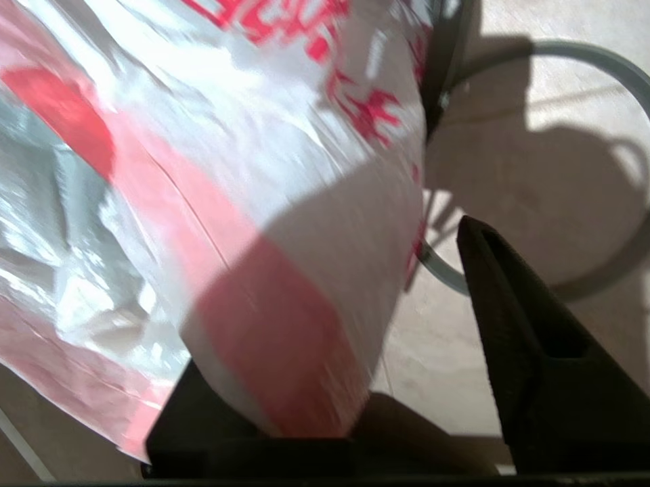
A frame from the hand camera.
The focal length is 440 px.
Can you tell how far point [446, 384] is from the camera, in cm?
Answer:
53.1 cm.
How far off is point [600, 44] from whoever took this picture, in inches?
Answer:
13.9 in.
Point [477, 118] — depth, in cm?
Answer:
40.6 cm.
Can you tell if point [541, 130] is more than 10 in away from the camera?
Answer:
Yes.
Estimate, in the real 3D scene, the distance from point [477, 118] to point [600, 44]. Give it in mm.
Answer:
114 mm.
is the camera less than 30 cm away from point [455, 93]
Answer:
No.
